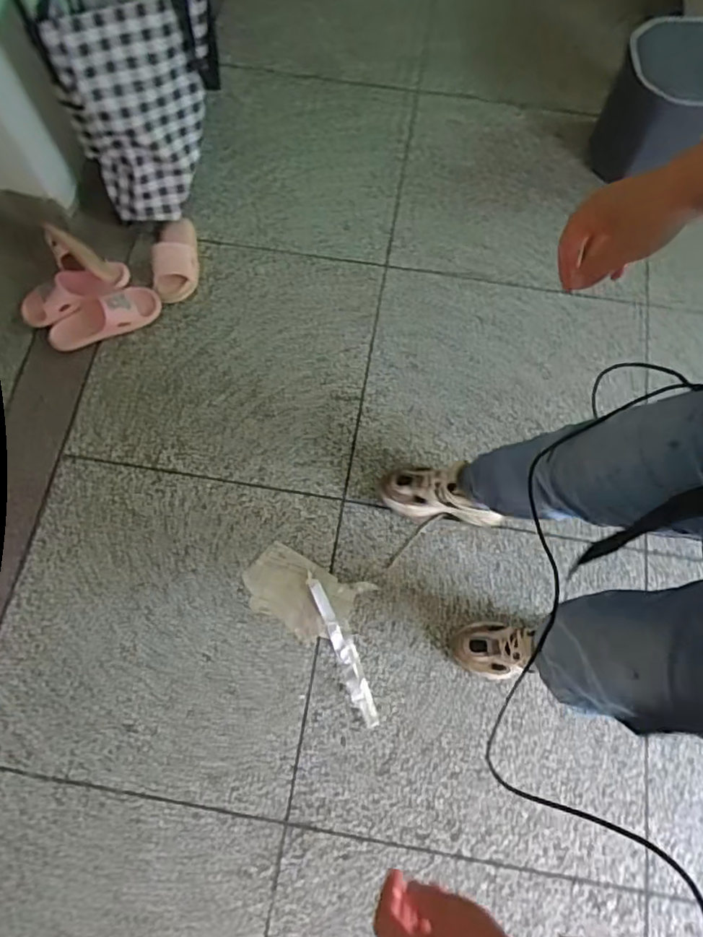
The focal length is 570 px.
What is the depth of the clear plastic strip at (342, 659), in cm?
109.2
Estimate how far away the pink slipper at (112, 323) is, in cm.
129.6
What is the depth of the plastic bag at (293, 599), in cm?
112.3
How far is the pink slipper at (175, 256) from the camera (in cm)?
134.7
